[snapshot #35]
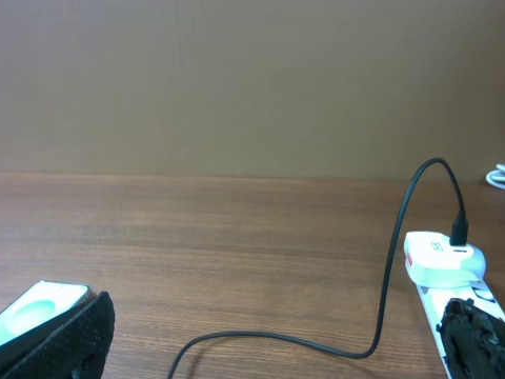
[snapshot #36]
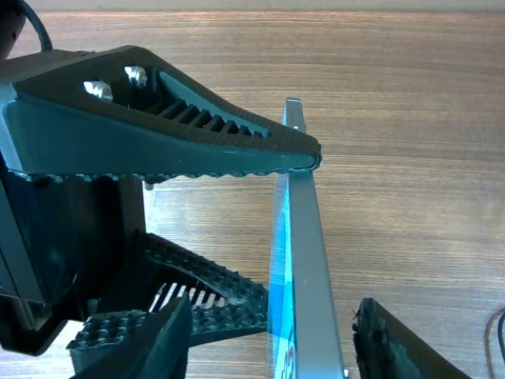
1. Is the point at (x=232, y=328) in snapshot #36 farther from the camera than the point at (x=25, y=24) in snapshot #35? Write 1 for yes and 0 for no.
0
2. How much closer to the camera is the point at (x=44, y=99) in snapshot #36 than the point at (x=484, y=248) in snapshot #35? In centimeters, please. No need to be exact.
33
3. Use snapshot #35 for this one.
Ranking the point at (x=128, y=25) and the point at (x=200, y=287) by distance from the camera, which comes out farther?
point at (x=128, y=25)
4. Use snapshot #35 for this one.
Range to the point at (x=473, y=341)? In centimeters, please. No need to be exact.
8
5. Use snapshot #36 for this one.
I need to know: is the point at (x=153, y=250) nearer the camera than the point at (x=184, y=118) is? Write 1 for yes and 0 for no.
0
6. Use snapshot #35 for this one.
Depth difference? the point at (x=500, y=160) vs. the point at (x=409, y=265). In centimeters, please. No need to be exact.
23
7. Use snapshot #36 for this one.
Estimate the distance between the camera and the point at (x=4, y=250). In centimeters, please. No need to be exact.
11
